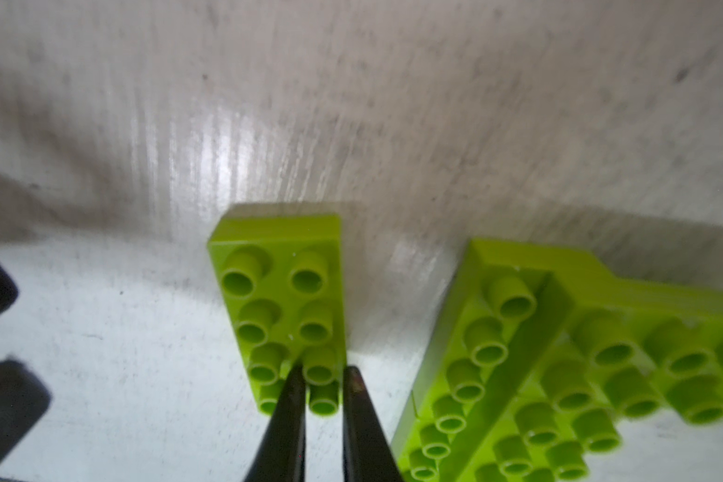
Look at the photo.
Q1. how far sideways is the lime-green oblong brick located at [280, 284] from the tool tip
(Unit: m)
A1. 0.012m to the left.

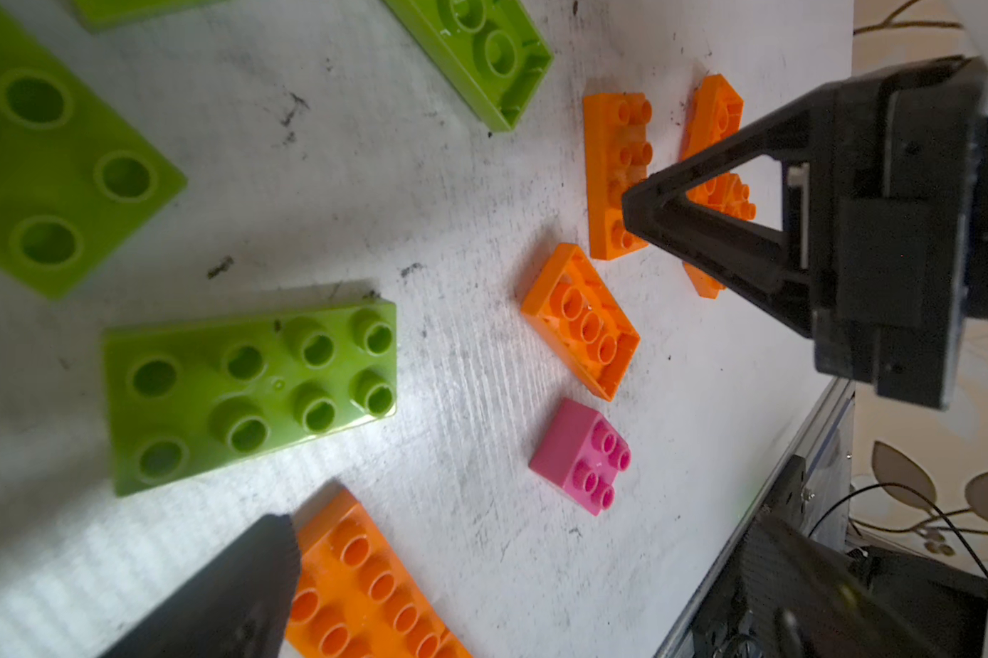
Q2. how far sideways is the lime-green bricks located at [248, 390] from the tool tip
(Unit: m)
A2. 0.063m to the left.

